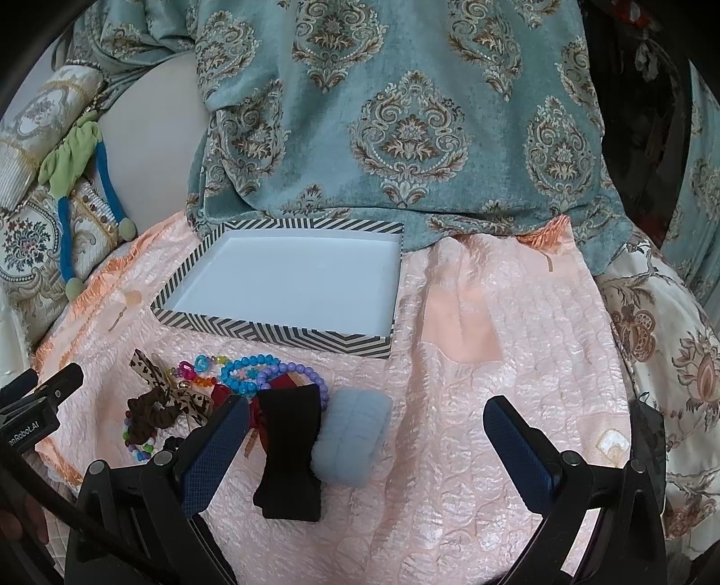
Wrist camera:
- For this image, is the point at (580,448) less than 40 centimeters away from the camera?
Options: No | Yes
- Yes
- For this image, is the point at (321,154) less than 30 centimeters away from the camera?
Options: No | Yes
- No
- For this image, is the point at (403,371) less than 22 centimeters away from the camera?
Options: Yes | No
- No
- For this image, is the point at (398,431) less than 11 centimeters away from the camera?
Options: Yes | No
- No
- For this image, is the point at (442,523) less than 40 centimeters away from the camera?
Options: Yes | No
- Yes
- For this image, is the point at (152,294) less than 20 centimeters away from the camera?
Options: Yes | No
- No
